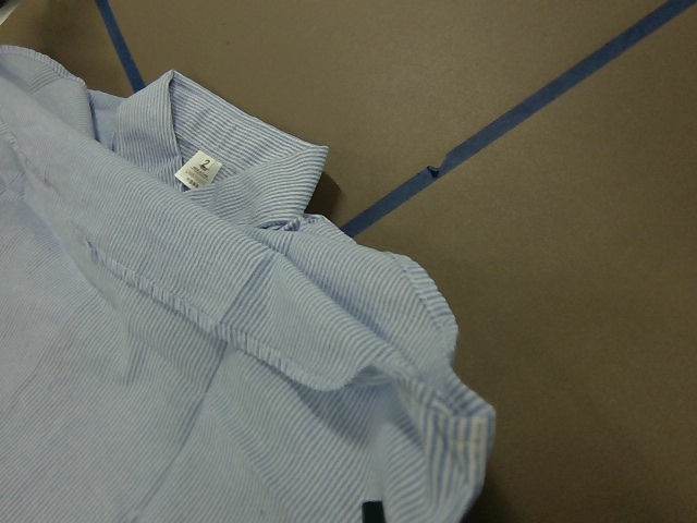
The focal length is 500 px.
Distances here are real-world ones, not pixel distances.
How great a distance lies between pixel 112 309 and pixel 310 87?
0.181 m

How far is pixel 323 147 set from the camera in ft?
0.938

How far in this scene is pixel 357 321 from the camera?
19.0cm

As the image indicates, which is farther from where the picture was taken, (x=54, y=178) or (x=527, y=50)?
(x=54, y=178)

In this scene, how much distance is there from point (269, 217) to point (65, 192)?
133 mm

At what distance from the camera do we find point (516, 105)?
0.866ft

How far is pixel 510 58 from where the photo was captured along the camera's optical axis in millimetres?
273

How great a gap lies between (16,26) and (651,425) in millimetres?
578

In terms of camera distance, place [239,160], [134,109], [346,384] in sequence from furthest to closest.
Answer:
1. [134,109]
2. [239,160]
3. [346,384]

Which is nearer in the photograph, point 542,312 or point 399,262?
point 399,262

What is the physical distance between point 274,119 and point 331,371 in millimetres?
187

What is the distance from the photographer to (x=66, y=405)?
28.5cm

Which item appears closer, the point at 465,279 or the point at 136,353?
the point at 465,279

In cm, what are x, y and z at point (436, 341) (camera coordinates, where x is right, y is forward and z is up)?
(3.0, 17.5, -2.8)

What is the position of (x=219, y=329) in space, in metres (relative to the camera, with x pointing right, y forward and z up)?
(-0.062, 0.241, -0.033)

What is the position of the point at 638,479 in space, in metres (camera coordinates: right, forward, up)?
(0.111, 0.193, -0.085)

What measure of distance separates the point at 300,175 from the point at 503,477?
0.600ft

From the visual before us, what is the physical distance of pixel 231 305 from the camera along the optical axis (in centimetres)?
23.7

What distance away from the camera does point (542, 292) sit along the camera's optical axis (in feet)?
0.750

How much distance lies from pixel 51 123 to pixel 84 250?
0.301 ft

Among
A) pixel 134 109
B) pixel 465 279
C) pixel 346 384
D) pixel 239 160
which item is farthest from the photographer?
pixel 134 109

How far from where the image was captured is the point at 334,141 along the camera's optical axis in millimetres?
296

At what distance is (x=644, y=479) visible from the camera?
19.3cm
